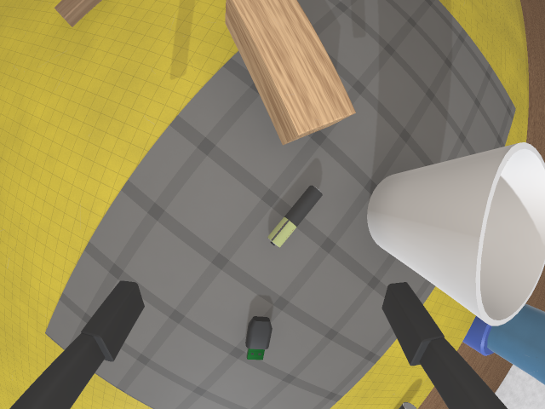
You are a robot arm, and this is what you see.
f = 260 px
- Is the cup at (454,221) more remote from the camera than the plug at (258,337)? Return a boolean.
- false
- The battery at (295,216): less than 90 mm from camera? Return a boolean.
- false
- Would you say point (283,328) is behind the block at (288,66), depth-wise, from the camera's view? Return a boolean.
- true
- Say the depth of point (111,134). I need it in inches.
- 5.9 in
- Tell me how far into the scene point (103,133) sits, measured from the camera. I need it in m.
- 0.148 m
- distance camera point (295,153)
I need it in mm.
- 171 mm
